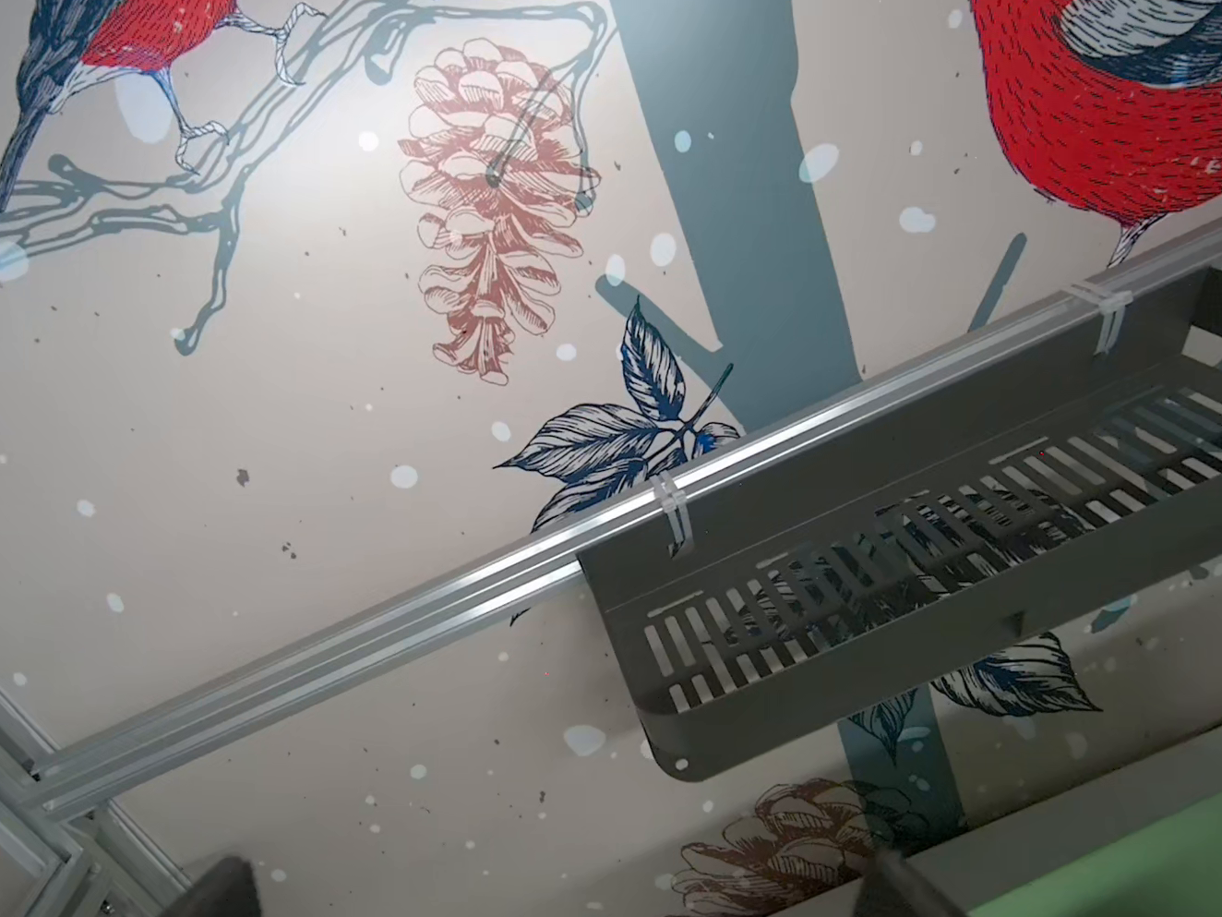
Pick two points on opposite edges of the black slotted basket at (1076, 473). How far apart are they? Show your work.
Real size: about 14.3 cm
Edge pixels: (972, 374), (1077, 615)
Apparent size = sqrt((1077 - 972)^2 + (615 - 374)^2) = 263 px
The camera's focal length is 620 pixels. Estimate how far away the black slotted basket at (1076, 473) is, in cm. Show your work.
Depth = focal length * real size / apparent size = 620 * 14.3 / 263 = 33.7 cm
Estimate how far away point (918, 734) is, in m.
0.55
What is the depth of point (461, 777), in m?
0.51
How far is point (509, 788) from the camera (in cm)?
51.8
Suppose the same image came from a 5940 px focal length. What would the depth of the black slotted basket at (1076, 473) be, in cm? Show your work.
Depth = focal length * real size / apparent size = 5940 * 14.3 / 263 = 323.0 cm
